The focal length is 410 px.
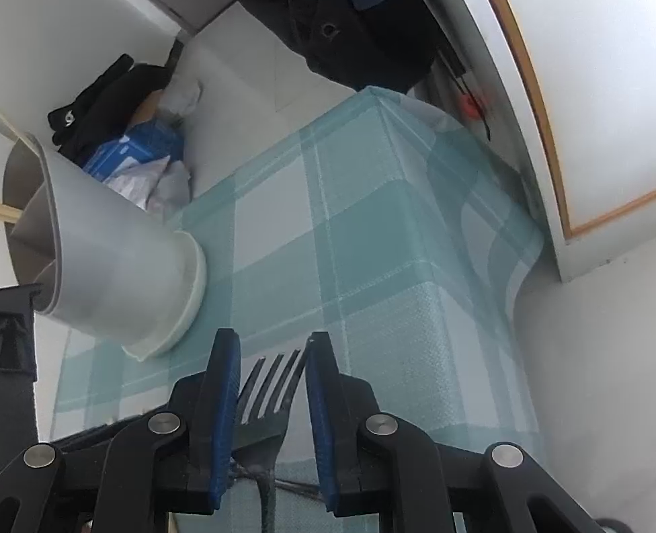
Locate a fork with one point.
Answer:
[267, 408]

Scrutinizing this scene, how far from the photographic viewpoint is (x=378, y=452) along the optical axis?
0.076 m

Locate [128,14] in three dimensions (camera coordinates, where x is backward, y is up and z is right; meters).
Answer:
(-1.881, 1.466, -1.130)

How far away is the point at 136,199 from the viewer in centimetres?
120.8

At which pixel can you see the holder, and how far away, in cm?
(116,267), 25.6 cm

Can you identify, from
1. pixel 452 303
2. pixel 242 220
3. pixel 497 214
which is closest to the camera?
pixel 452 303

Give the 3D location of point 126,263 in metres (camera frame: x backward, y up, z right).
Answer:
(-0.262, 0.000, -0.138)

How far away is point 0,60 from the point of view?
1.106 m

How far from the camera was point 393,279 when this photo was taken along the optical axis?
21.9 cm

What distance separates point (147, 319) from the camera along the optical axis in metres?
0.283

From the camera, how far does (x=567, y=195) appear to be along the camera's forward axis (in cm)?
37.9

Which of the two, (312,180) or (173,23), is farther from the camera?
(173,23)

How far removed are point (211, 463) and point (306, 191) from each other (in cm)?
24.1

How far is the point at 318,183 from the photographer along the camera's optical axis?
289mm

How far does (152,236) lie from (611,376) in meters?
0.583

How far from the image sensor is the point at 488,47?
23.6 cm

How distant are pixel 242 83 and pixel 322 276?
4.700 ft

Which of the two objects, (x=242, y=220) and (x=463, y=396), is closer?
(x=463, y=396)

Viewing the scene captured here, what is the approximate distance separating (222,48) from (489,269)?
189.5 cm
